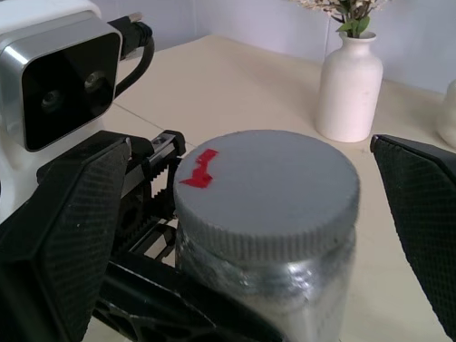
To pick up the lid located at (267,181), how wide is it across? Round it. 4 cm.
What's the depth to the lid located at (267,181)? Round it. 9 cm.
